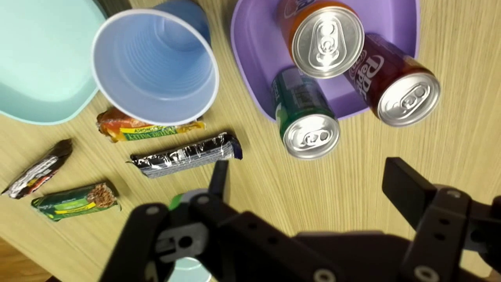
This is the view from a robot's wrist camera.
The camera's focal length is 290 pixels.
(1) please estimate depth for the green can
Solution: about 25.1 cm
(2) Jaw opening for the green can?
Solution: about 5.0 cm
